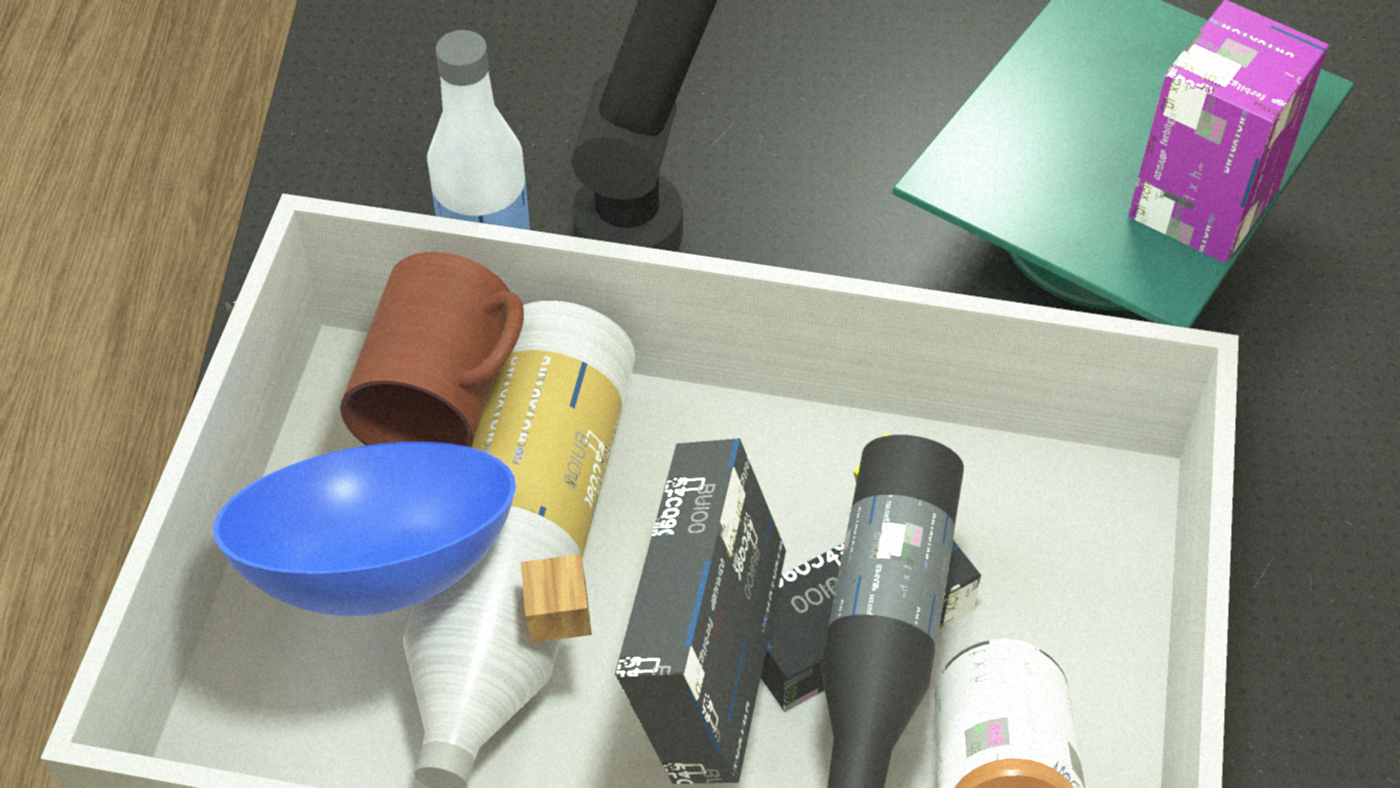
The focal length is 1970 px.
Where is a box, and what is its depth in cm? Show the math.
Pixel: (1225, 129)
Edges: (1183, 242), (1262, 16)
Apparent size = √((1262 - 1183)² + (242 - 16)²) = 239 px
True size ≈ 14.8 cm
Distance from the camera = focal length × true size / apparent size = 1970 × 14.8 / 239 = 122.0 cm
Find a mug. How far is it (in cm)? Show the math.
Pixel: (431, 350)
Edges: (402, 441), (471, 260)
Apparent size = √((471 - 402)² + (441 - 260)²) = 194 px
True size ≈ 12.0 cm
Distance from the camera = focal length × true size / apparent size = 1970 × 12.0 / 194 = 121.9 cm
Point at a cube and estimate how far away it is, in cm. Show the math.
Pixel: (556, 598)
Edges: (550, 558), (561, 638)
Apparent size = √((561 - 550)² + (638 - 558)²) = 81 px
True size ≈ 4.5 cm
Distance from the camera = focal length × true size / apparent size = 1970 × 4.5 / 81 = 109.4 cm
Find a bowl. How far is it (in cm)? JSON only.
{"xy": [367, 525], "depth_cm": 116.2}
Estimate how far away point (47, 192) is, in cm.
241.1
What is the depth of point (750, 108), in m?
1.468
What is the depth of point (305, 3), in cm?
153.4
